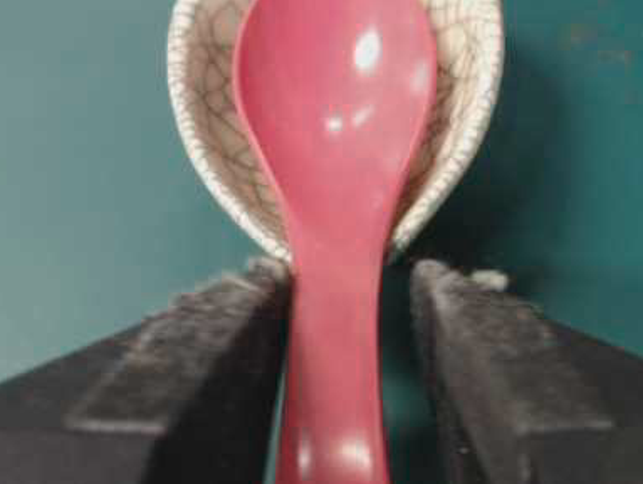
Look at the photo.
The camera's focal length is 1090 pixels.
### I want the one farther from the camera, the spot at x=356, y=380 or the spot at x=0, y=220.
spot at x=0, y=220

### Determine whether the spoon seen at x=334, y=106 is located at a distance greater than 500 millimeters from the camera.
nope

### Estimate, in the real 3D scene, the distance from the spot at x=405, y=454 to the spoon seen at x=334, y=106. [mm] A rough figure will do. Number only.
65

### Where along the depth axis is the spot at x=405, y=454, counting from the camera (mm)? A rough figure will do. Number only.
184

### In the actual world, the spot at x=371, y=315 is how far from the spot at x=0, y=220 (mm)? A rough figure will do. Number only.
87

### From the spot at x=303, y=150, how far is the spot at x=613, y=313 (mm)? A rough figure will do. Number only.
64

### Tell me the distance from the viewpoint to the spot at x=371, y=315. [mm] A rough figure will do. Number only.
175

